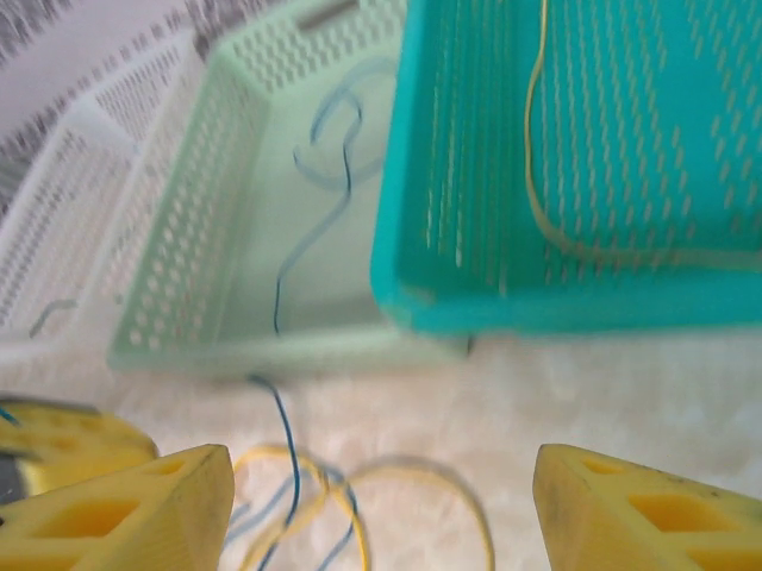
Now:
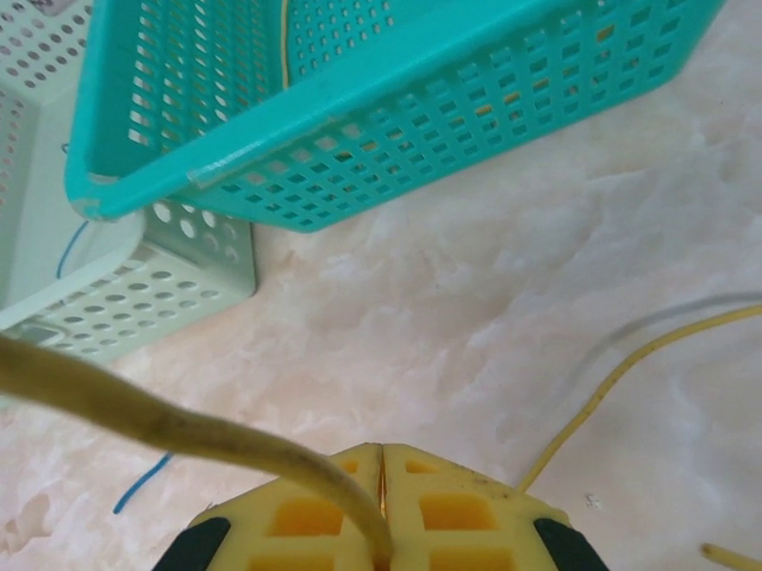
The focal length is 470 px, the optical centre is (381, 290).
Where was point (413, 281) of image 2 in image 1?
[631, 405]
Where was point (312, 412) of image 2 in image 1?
[506, 491]
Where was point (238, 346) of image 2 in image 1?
[441, 403]
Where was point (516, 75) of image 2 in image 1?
out of view
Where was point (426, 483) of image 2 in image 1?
on the gripper
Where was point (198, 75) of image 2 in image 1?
[464, 161]
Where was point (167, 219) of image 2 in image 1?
hidden
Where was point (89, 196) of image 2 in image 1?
[399, 302]
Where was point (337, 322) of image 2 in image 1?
[544, 417]
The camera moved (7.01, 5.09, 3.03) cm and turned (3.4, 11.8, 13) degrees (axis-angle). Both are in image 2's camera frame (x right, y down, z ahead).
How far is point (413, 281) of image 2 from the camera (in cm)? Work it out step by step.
Match in image 1: (631, 405)
Lens distortion: small
Corrected for the turn = (631, 405) rotated by (-3.4, -11.8, -13) degrees = (541, 379)
Disparity in x = 541 − 413 = 128 px
Pixels from centre = 541 − 381 = 160 px
Depth = (focal length × move right − pixels from centre × move ahead) / disparity = (470 × 7.01 − 160 × 3.03) / 128 = (3294.7 − 484.8) / 128 = 2809.9 / 128 = 22.0 cm
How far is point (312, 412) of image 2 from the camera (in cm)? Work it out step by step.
Match in image 1: (506, 491)
Lens distortion: small
Corrected for the turn = (506, 491) rotated by (-3.4, -11.8, -13) degrees = (453, 493)
Disparity in x = 453 − 312 = 141 px
Pixels from centre = 453 − 381 = 72 px
Depth = (focal length × move right − pixels from centre × move ahead) / disparity = (470 × 7.01 − 72 × 3.03) / 141 = (3294.7 − 218.16) / 141 = 3076.54 / 141 = 21.8 cm
